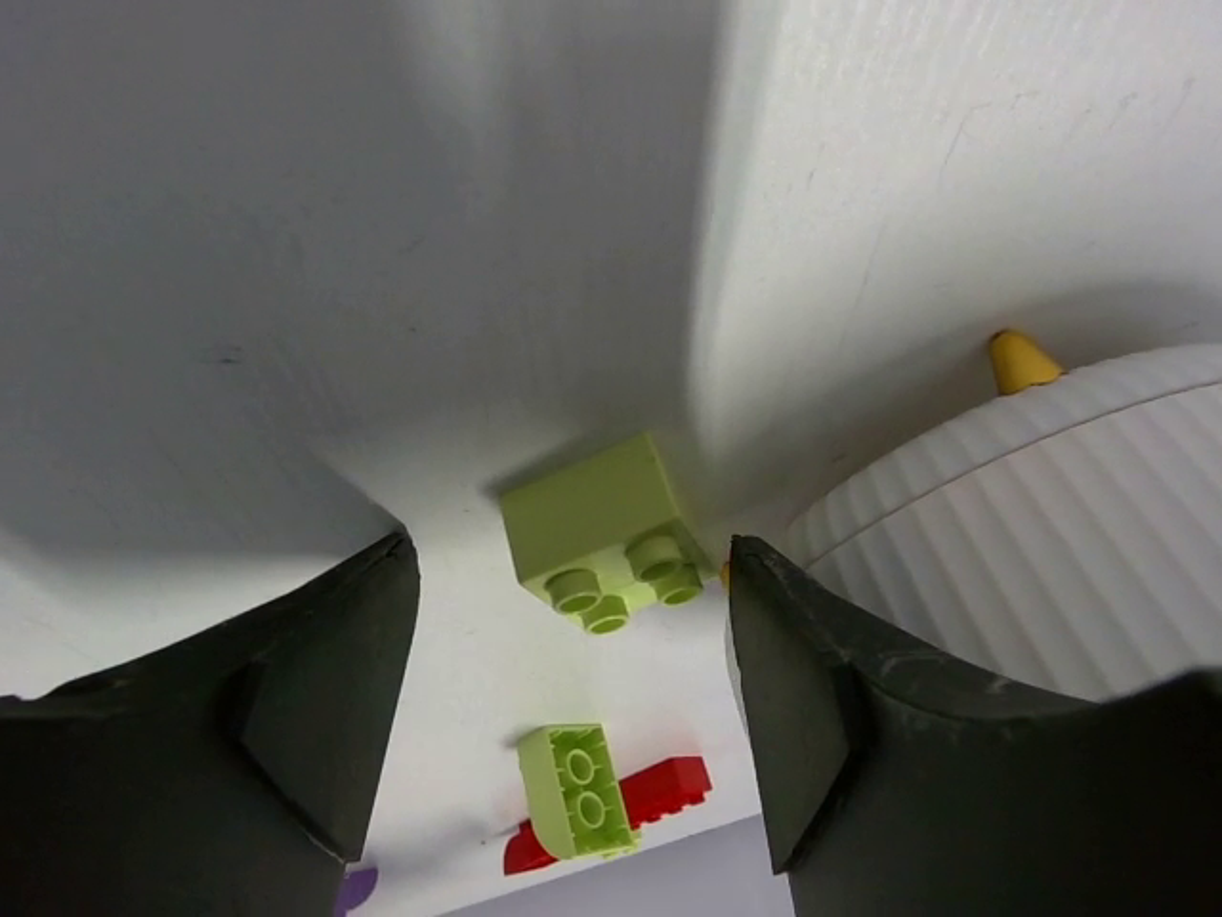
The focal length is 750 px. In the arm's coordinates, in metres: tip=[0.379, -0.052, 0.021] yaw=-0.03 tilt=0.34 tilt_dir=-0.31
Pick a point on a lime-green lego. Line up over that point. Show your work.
Lime-green lego: at (602, 526)
Going straight down, the gripper lands at: (570, 549)
Gap right in the image ≈ 0.004 m
Gap up in the image ≈ 0.020 m
Image right, in the arm's axes = (cos(yaw), sin(yaw)) = (cos(-0.03), sin(-0.03)) = (1.000, -0.030)
Image up, in the arm's axes = (-sin(yaw), cos(yaw)) = (0.030, 1.000)
Move = gap right × image right + gap up × image up = 0.004 × (1.000, -0.030) + 0.020 × (0.030, 1.000) = (0.005, 0.020) m
Target = tip + move = (0.379, -0.052) + (0.005, 0.020) = (0.384, -0.032) m
Distance to move = √(0.005² + 0.020²) = 0.021 m
Lined up before the move (within 0.02 m)? 0.021 ≥ 0.02, so no
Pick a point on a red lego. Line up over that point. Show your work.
Red lego: at (661, 786)
Going straight down, the gripper lands at: (570, 549)
Gap right in the image ≈ 0.040 m
Gap up in the image ≈ -0.306 m
Image right, in the arm's axes = (cos(yaw), sin(yaw)) = (cos(-0.03), sin(-0.03)) = (1.000, -0.030)
Image up, in the arm's axes = (-sin(yaw), cos(yaw)) = (0.030, 1.000)
Move = gap right × image right + gap up × image up = 0.040 × (1.000, -0.030) + (-0.306) × (0.030, 1.000) = (0.031, -0.307) m
Target = tip + move = (0.379, -0.052) + (0.031, -0.307) = (0.410, -0.359) m
Distance to move = √(0.031² + (-0.307)²) = 0.309 m
Lined up before the move (within 0.02 m)? 0.309 ≥ 0.02, so no
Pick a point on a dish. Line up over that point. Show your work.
Dish: at (1012, 516)
Going straight down, the gripper lands at: (570, 549)
Gap right in the image ≈ 0.069 m
Gap up in the image ≈ 0.025 m
Image right, in the arm's axes = (cos(yaw), sin(yaw)) = (cos(-0.03), sin(-0.03)) = (1.000, -0.030)
Image up, in the arm's axes = (-sin(yaw), cos(yaw)) = (0.030, 1.000)
Move = gap right × image right + gap up × image up = 0.069 × (1.000, -0.030) + 0.025 × (0.030, 1.000) = (0.070, 0.023) m
Target = tip + move = (0.379, -0.052) + (0.070, 0.023) = (0.449, -0.029) m
Distance to move = √(0.070² + 0.023²) = 0.074 m
Lined up before the move (within 0.02 m)? 0.074 ≥ 0.02, so no
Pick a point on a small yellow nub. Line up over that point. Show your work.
Small yellow nub: at (1018, 358)
Going straight down, the gripper lands at: (570, 549)
Gap right in the image ≈ 0.088 m
Gap up in the image ≈ 0.029 m
Image right, in the arm's axes = (cos(yaw), sin(yaw)) = (cos(-0.03), sin(-0.03)) = (1.000, -0.030)
Image up, in the arm's axes = (-sin(yaw), cos(yaw)) = (0.030, 1.000)
Move = gap right × image right + gap up × image up = 0.088 × (1.000, -0.030) + 0.029 × (0.030, 1.000) = (0.089, 0.026) m
Target = tip + move = (0.379, -0.052) + (0.089, 0.026) = (0.468, -0.026) m
Distance to move = √(0.089² + 0.026²) = 0.093 m
Lined up before the move (within 0.02 m)? 0.093 ≥ 0.02, so no
